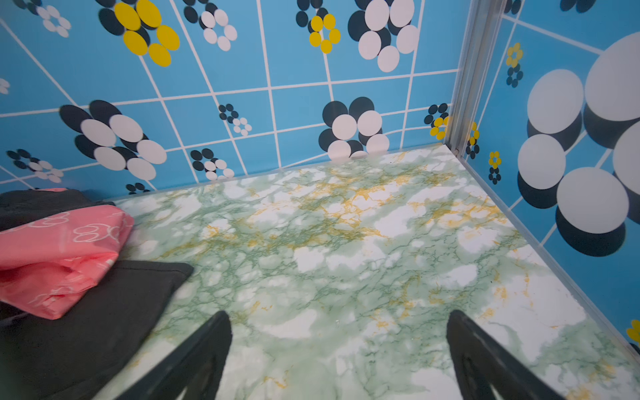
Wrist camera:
Input: How far must I push the gripper forward so the fingertips line up with the cloth near (x=78, y=342)? (Unit: cm) A rough figure will do.
Output: 11cm.
Input: How far is the cloth near (x=78, y=342) displaced vertically from the end effector's aim, in the end effector frame? (Unit: cm) A rough figure will do.
Output: 19cm down.
Input: To get my fingers lined up with the cloth near (x=78, y=342), which way and how far do I move sideways? (Unit: cm) A rough figure will do.
Output: 32cm left.
